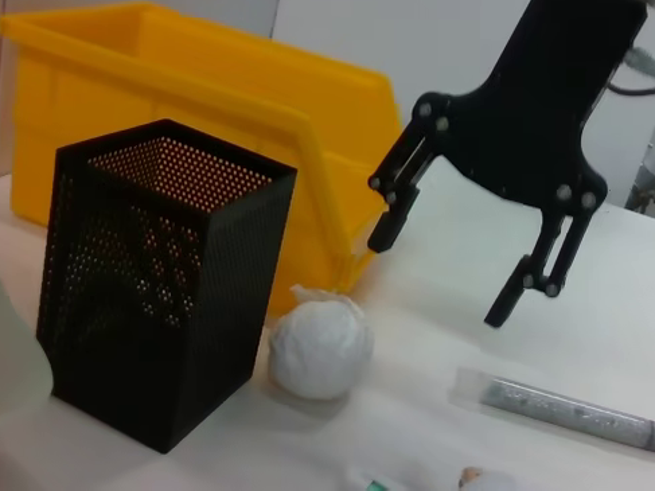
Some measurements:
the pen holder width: 100 millimeters
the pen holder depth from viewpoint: 313 millimeters
